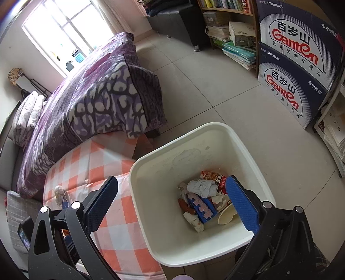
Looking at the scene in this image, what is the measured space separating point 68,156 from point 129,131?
28.2cm

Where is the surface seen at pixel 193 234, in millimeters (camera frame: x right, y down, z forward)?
(61, 279, 319)

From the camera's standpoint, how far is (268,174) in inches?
14.65

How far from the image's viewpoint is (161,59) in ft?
3.29

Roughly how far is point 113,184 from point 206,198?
35.0 cm

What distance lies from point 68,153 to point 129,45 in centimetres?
64.3

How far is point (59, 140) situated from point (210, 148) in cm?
55.0

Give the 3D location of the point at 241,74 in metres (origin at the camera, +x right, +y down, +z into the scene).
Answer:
(0.392, -0.381, 0.619)

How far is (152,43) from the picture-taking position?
1.35 m

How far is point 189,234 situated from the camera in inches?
12.28

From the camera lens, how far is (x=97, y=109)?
36.2 centimetres

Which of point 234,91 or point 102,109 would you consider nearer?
point 102,109

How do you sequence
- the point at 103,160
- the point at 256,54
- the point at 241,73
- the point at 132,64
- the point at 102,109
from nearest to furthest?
the point at 103,160 → the point at 102,109 → the point at 132,64 → the point at 256,54 → the point at 241,73

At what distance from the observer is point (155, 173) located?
0.30m

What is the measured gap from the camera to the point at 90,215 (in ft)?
0.20

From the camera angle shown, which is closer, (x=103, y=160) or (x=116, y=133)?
(x=103, y=160)

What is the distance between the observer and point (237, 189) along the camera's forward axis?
0.09 m

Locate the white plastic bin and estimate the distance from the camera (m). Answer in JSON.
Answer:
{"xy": [230, 154], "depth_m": 0.269}
